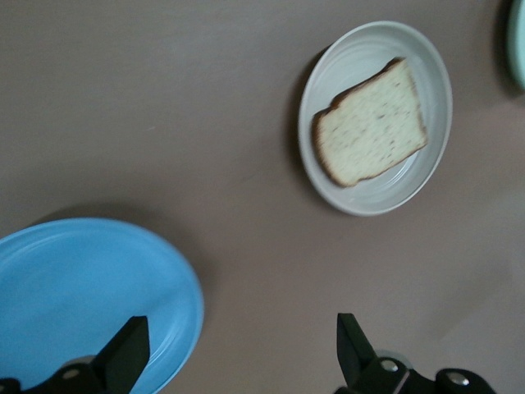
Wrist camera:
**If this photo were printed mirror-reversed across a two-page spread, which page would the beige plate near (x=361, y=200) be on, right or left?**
left

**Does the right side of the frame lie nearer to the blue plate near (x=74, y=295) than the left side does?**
no

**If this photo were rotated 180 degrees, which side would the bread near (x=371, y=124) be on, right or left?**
left

